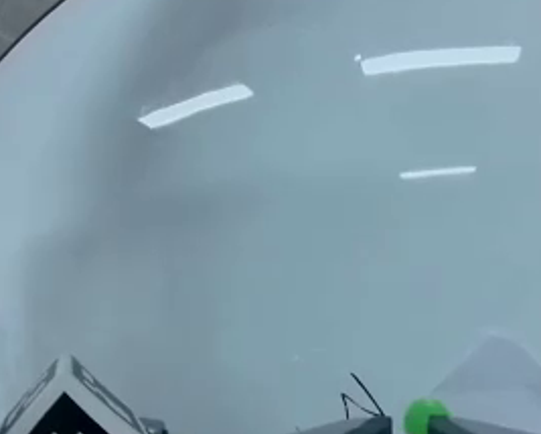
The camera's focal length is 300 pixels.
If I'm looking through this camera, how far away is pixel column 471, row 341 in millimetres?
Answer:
160 millimetres
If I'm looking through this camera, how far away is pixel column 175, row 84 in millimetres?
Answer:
304 millimetres
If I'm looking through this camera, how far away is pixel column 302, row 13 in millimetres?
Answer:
265 millimetres
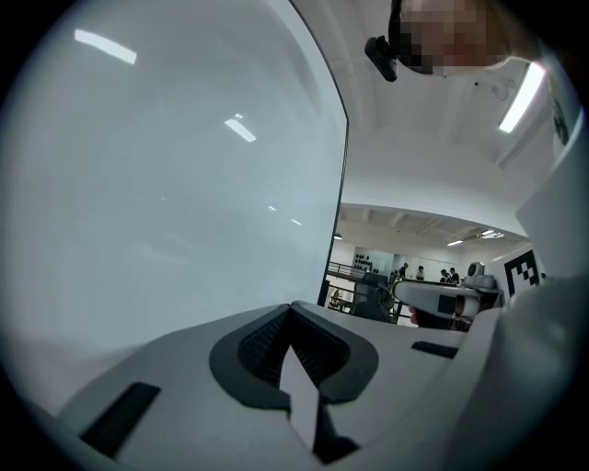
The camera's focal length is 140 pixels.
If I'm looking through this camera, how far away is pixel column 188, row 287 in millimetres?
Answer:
81 millimetres
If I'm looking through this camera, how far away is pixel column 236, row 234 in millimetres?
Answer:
114 millimetres
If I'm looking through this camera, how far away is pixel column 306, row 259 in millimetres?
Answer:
246 millimetres
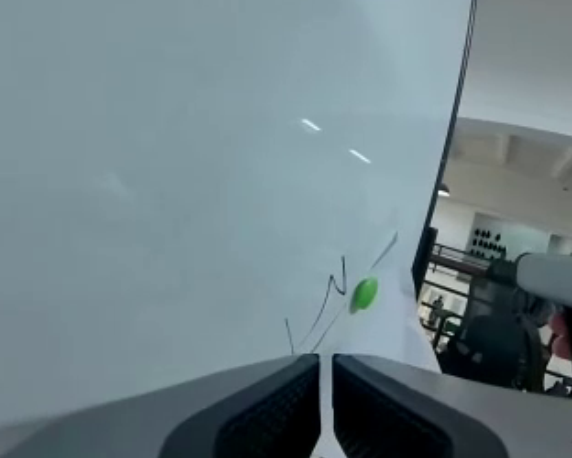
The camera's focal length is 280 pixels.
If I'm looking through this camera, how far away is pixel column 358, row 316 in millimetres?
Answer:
249 millimetres
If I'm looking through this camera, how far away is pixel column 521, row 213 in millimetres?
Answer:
3580 millimetres
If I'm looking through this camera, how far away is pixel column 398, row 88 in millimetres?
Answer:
192 millimetres
